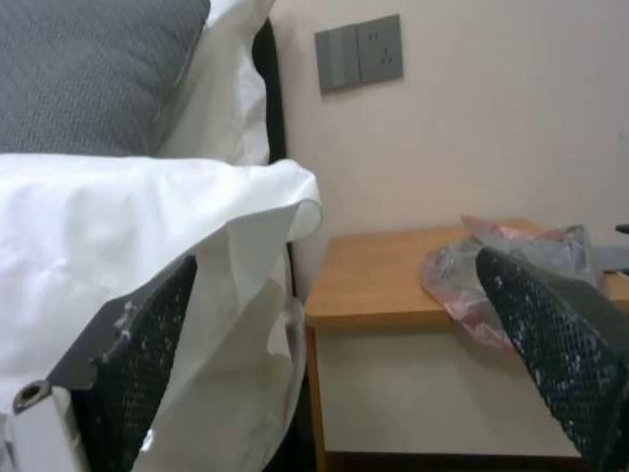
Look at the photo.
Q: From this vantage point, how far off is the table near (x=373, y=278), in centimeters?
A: Its depth is about 53.4 centimeters.
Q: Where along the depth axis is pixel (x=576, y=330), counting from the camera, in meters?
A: 0.080 meters from the camera.
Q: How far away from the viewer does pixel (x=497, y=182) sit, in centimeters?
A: That's 68.5 centimeters.
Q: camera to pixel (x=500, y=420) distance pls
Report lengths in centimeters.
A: That's 46.5 centimeters.
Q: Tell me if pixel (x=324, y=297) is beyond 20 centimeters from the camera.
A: Yes
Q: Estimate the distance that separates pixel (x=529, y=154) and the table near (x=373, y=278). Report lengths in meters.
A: It comes to 0.378 meters.
